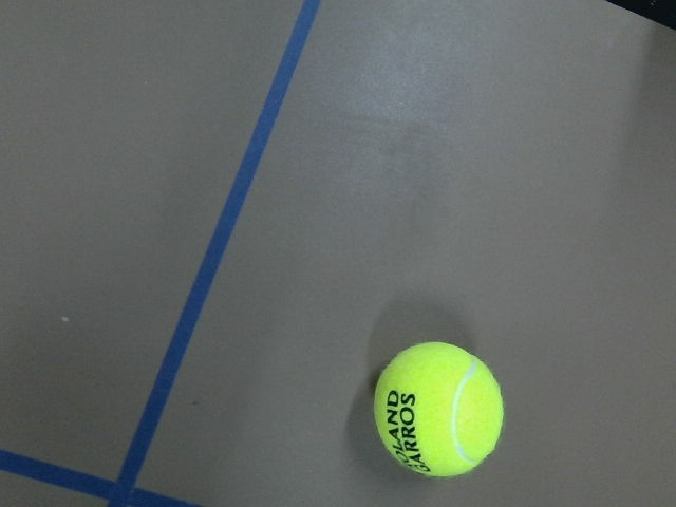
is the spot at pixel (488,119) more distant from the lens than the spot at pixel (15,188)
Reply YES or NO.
YES
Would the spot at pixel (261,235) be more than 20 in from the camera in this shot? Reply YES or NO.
NO
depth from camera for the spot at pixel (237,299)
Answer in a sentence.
The estimated depth of the spot at pixel (237,299) from the camera is 11.5 in.
